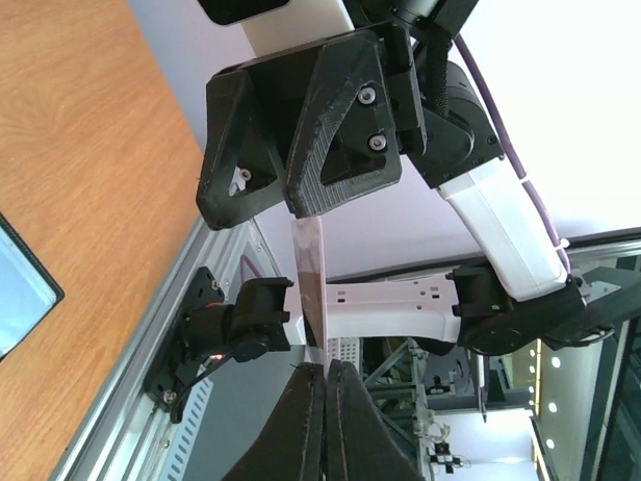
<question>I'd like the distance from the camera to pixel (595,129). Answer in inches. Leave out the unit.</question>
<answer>25.0</answer>
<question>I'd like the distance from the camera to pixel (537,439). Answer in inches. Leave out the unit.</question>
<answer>129.2</answer>
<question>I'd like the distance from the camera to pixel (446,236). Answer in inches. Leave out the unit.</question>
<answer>30.8</answer>
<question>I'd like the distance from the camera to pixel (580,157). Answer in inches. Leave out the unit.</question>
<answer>26.2</answer>
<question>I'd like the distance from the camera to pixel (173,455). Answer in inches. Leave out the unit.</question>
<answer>18.2</answer>
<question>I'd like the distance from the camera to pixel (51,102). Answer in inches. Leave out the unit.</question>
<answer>15.3</answer>
